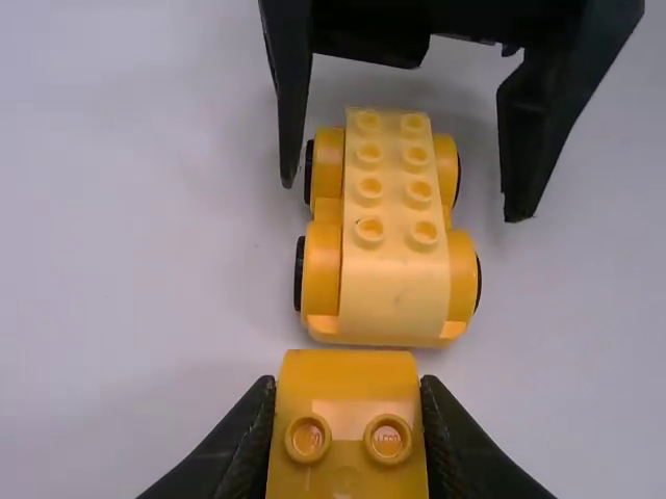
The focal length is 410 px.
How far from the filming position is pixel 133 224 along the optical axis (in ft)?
0.54

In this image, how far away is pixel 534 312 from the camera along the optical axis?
0.16 meters

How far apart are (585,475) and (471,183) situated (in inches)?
4.84

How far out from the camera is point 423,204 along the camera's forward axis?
0.421 ft

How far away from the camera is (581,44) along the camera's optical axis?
0.434 ft

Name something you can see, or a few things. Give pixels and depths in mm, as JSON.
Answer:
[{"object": "block", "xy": [350, 378], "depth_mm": 91}, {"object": "car", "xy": [393, 282], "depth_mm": 119}]

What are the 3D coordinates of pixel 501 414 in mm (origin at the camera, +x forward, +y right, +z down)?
(137, 54, 54)

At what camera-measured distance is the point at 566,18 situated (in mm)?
141

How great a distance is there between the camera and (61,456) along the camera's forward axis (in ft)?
0.40

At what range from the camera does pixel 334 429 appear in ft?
0.27

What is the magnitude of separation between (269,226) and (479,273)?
0.09 metres

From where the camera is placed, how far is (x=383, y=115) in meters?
0.15

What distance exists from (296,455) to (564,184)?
0.18m

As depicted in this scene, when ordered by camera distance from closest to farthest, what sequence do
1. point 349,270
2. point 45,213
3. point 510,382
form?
point 349,270, point 510,382, point 45,213

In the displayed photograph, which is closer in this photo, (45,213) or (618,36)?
(618,36)

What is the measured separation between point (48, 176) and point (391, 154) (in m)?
0.15

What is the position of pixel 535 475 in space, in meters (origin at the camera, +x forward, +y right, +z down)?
(0.127, 0.061, 0.070)

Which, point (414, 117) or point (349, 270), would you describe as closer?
point (349, 270)
